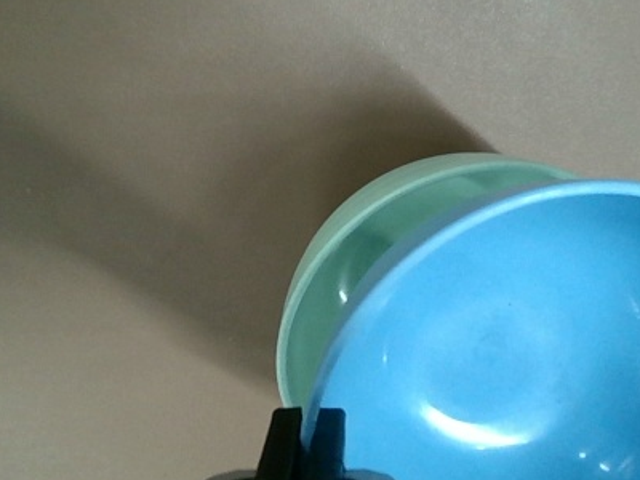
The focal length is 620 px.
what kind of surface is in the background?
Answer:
a plain beige-grey surface
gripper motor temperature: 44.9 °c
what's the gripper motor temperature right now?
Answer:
the gripper motor is at 44.9 °c.
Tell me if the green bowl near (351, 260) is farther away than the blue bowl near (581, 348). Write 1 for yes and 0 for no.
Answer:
1
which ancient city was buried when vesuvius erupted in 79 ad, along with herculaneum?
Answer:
pompeii
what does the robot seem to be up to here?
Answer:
it looks like it's stacking or unstacking the blue and green bowls.
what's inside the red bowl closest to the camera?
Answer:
it's blue, not red, and looks empty
